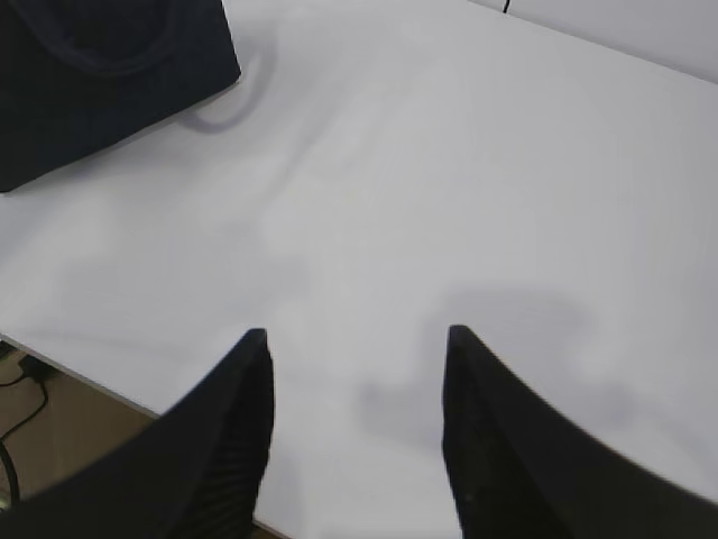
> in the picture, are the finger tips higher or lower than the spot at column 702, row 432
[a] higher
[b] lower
a
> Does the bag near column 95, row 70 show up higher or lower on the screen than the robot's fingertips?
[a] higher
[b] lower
a
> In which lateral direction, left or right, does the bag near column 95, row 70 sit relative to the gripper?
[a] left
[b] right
a
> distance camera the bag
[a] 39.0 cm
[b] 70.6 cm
a
